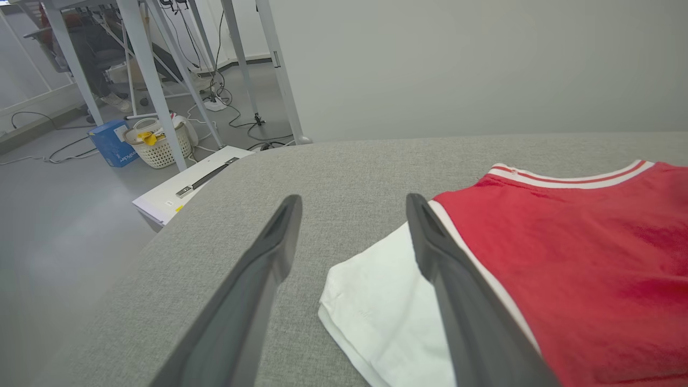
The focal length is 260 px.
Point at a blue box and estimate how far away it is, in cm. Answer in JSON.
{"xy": [118, 152], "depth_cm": 115.0}
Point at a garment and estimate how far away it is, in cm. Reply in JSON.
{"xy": [574, 242], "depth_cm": 17.7}
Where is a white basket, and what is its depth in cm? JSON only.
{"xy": [156, 155], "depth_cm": 105.4}
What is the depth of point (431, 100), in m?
0.53
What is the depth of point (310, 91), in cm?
57.7
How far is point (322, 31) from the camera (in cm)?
49.7
